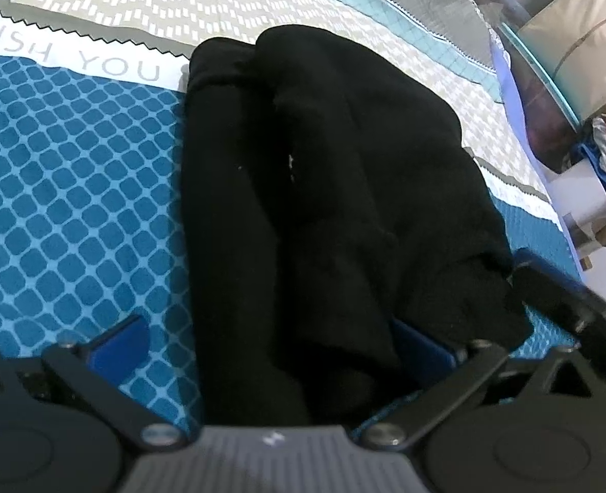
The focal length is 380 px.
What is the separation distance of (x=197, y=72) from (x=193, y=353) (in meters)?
0.153

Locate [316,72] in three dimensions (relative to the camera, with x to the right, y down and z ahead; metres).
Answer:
(0.007, -0.084, 0.172)

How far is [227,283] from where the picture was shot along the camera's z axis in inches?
5.53

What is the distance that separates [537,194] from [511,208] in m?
0.175

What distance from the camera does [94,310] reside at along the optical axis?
130 mm

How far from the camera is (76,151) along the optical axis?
6.08 inches

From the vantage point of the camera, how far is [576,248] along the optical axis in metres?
0.812

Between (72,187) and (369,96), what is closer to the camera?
(72,187)

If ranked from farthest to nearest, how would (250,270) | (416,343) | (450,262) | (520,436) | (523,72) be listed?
(523,72) > (450,262) > (250,270) > (416,343) > (520,436)

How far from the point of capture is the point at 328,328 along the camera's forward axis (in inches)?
4.61

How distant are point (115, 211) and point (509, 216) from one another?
0.436m

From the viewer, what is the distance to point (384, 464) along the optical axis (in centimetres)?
5.2

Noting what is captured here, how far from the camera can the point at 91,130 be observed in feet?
0.540

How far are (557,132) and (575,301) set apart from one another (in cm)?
85.4

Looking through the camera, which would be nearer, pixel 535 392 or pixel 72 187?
pixel 535 392

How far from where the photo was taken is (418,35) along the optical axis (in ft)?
2.044

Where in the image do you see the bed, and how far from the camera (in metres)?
(8, 188), 0.126 metres

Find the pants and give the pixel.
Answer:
(330, 188)

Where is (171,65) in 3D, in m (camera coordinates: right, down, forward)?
(-0.086, -0.120, 0.222)
